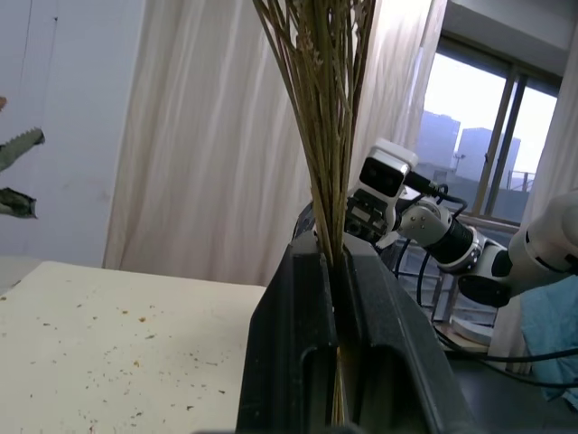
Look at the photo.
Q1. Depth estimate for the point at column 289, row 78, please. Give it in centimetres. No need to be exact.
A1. 8 centimetres

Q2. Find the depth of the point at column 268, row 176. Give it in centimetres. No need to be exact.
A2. 139 centimetres

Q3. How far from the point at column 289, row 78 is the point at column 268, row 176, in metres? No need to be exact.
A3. 1.33 metres

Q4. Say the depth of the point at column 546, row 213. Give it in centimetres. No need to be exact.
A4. 33 centimetres

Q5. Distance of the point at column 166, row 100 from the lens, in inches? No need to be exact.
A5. 52 inches

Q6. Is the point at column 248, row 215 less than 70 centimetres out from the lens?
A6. No

